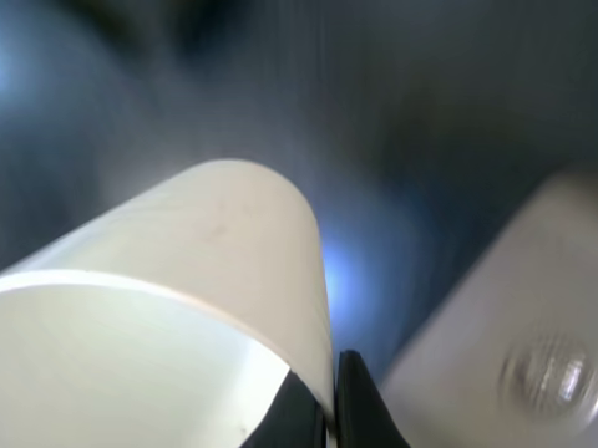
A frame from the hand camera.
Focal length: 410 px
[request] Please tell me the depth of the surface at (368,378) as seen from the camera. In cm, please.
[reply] 8.1 centimeters
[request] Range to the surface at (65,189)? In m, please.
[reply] 0.319 meters
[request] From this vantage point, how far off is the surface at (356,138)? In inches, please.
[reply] 10.8 inches
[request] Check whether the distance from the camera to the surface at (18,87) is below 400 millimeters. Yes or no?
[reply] yes
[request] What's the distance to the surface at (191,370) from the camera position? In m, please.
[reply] 0.111 meters
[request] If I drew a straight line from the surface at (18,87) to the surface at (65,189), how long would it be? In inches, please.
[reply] 3.3 inches
